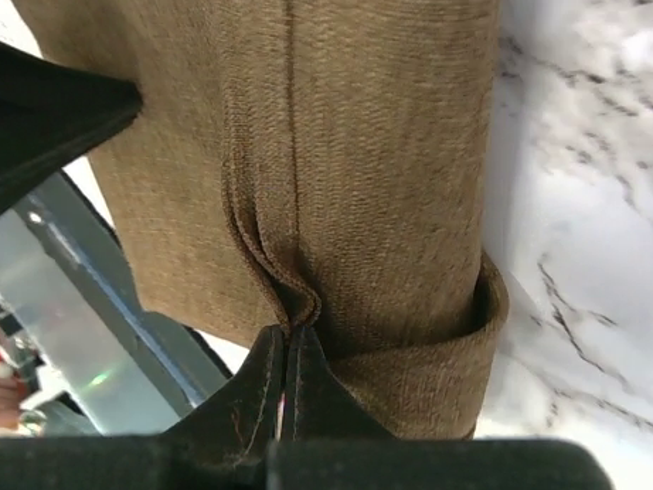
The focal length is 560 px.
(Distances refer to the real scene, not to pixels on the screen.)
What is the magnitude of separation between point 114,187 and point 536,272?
175 millimetres

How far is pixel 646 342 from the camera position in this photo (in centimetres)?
11.3

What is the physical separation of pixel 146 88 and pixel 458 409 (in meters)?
0.14

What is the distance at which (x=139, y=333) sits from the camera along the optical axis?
1.180 ft

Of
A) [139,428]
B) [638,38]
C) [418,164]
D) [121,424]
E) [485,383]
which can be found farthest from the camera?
[121,424]

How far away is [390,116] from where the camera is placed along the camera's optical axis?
106mm

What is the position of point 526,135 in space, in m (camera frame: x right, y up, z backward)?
(0.038, 0.021, -0.108)

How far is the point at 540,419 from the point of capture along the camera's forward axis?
146 millimetres

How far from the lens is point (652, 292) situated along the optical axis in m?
0.11

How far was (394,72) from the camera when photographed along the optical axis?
10.2 cm

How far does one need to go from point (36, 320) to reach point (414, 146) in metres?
0.65

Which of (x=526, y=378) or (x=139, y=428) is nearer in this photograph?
(x=526, y=378)

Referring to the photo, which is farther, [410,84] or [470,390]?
[470,390]

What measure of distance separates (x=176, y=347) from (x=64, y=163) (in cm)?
17.9

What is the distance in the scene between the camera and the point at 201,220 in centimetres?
20.3

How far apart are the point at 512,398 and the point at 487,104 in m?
0.08

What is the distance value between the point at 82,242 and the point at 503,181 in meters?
0.30

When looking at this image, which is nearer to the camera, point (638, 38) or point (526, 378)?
point (638, 38)

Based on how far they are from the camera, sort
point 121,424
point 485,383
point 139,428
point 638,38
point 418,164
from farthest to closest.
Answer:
point 121,424
point 139,428
point 485,383
point 418,164
point 638,38

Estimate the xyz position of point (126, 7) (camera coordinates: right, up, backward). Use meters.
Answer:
(-0.060, 0.072, -0.168)

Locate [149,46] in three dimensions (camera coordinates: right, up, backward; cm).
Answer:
(-5.5, 6.1, -17.2)

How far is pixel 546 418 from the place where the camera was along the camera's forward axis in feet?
0.47

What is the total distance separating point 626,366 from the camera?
11.9 cm
